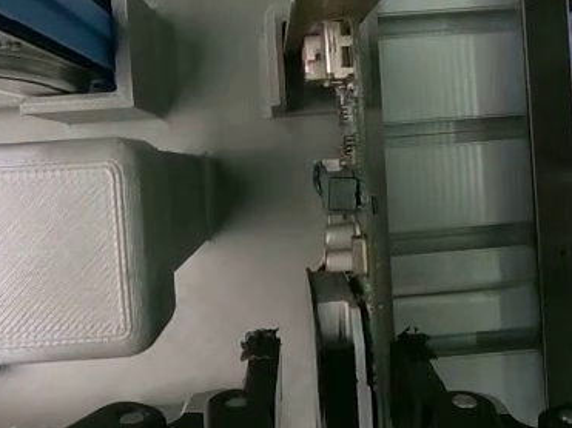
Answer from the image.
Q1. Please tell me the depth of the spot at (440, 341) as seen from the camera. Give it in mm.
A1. about 229 mm

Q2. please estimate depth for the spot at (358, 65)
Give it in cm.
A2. about 13.6 cm

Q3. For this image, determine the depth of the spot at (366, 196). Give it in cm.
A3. about 14.2 cm

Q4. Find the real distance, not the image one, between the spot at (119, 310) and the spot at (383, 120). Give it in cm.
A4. about 16.1 cm

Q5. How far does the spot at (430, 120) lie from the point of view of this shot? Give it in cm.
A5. about 22.0 cm

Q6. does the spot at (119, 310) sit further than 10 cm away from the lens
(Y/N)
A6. N

